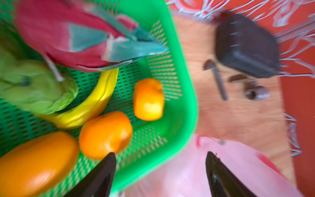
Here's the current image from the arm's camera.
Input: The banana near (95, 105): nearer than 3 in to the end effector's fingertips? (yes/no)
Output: no
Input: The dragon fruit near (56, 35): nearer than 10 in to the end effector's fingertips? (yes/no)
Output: yes
